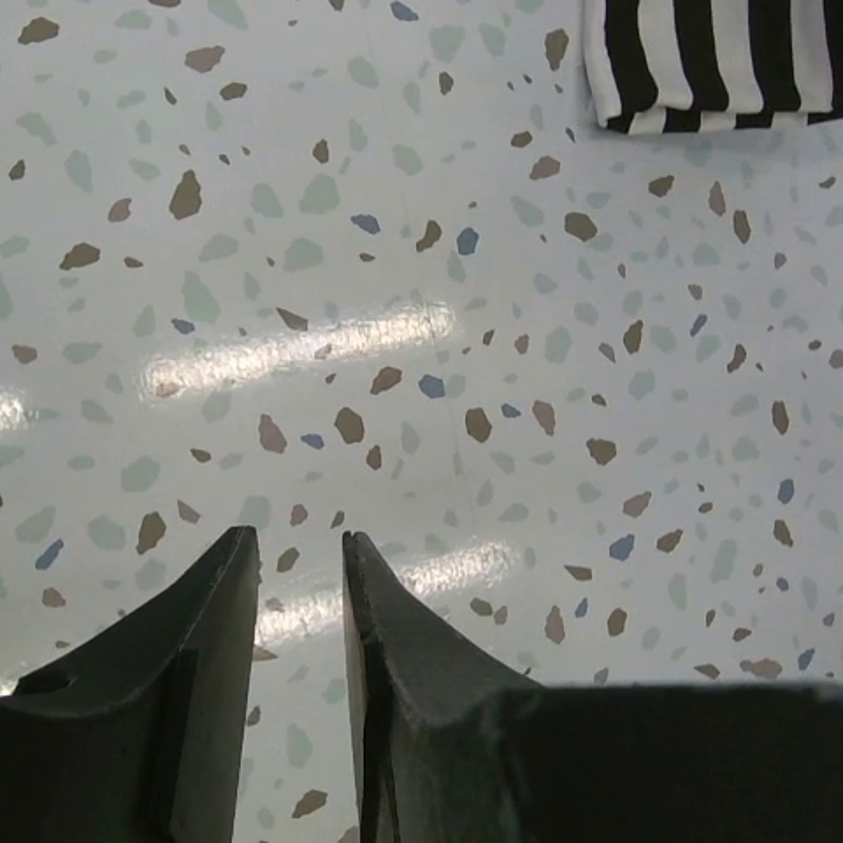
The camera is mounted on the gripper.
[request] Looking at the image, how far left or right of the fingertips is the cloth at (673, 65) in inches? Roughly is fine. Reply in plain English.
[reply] Measured left/right from the fingertips, the cloth at (673, 65) sits 8 in to the right.
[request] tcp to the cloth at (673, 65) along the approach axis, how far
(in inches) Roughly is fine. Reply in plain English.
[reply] The approach depth from the fingertips to the cloth at (673, 65) is about 12 in.
